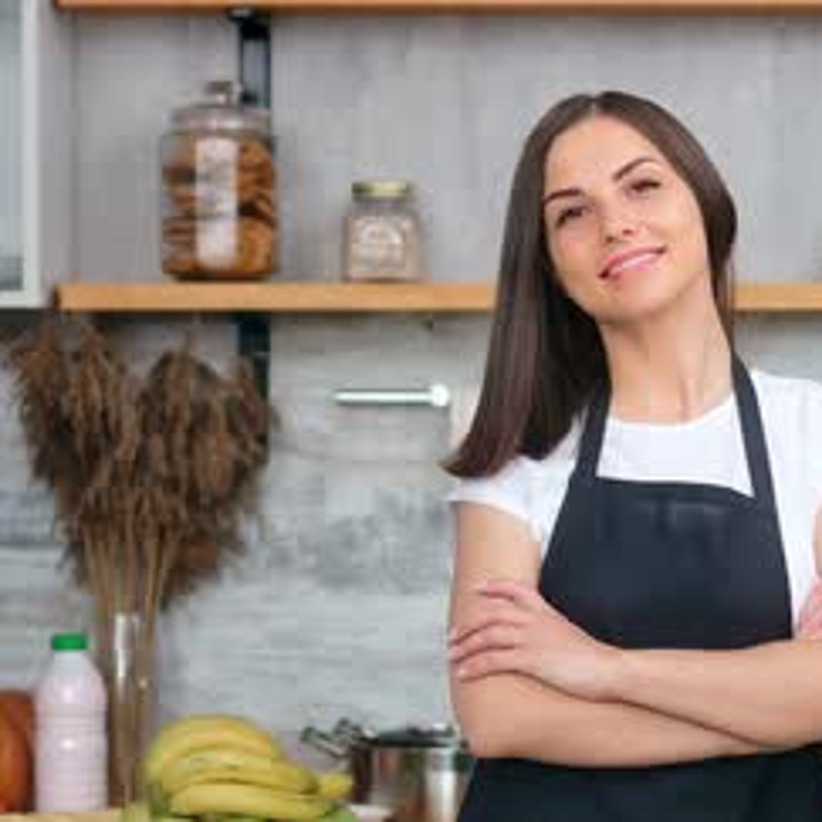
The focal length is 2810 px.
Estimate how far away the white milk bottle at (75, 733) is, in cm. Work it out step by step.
Endpoints: (71, 632), (70, 812)
True size ≈ 25.7 cm
Size in the image = √((71 − 70)² + (812 − 632)²) = 180 px
Distance from the camera = focal length × true size / size in the image = 2810 × 25.7 / 180 = 401.2 cm
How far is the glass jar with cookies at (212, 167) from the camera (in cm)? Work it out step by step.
Endpoints: (220, 79), (218, 280)
True size ≈ 28.6 cm
Size in the image = √((220 − 218)² + (280 − 79)²) = 201 px
Distance from the camera = focal length × true size / size in the image = 2810 × 28.6 / 201 = 399.8 cm
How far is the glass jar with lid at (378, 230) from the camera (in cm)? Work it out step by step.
Endpoints: (383, 178), (383, 283)
True size ≈ 15.0 cm
Size in the image = 283 − 178 = 105 px
Distance from the camera = focal length × true size / size in the image = 2810 × 15.0 / 105 = 401.4 cm
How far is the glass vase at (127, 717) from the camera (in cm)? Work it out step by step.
Endpoints: (129, 609), (129, 799)
True size ≈ 27.8 cm
Size in the image = 799 − 609 = 190 px
Distance from the camera = focal length × true size / size in the image = 2810 × 27.8 / 190 = 411.1 cm
